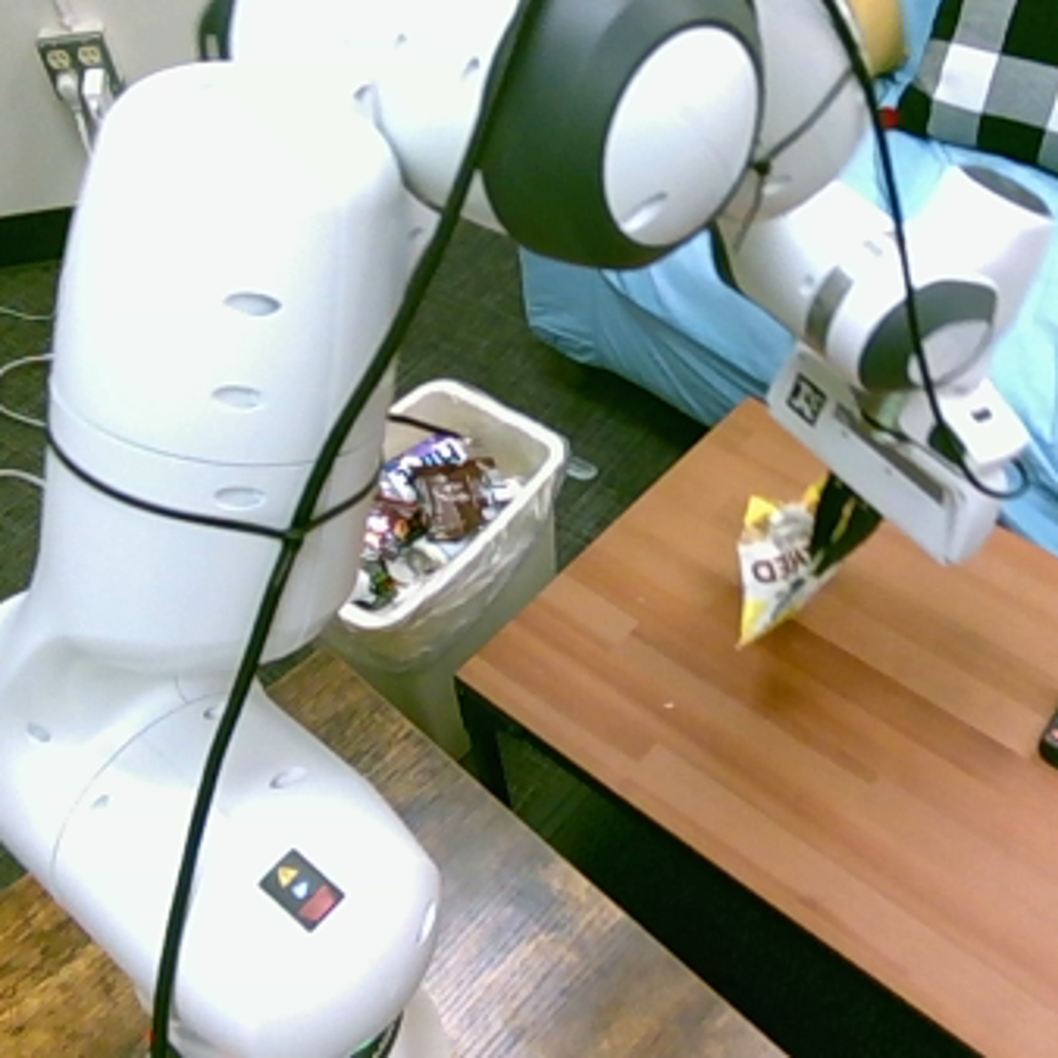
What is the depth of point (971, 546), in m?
0.858
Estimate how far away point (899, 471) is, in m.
0.877
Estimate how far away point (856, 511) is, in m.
0.928
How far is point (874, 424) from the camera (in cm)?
86.8
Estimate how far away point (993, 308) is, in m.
0.751
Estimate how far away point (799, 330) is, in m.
0.769
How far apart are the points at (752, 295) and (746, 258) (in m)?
0.028
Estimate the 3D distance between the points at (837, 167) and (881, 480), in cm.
38.2
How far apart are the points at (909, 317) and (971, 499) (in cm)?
17.1
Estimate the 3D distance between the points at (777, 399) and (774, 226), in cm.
21.5
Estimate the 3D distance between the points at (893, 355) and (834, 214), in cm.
9.9
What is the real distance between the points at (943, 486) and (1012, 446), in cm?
5.5
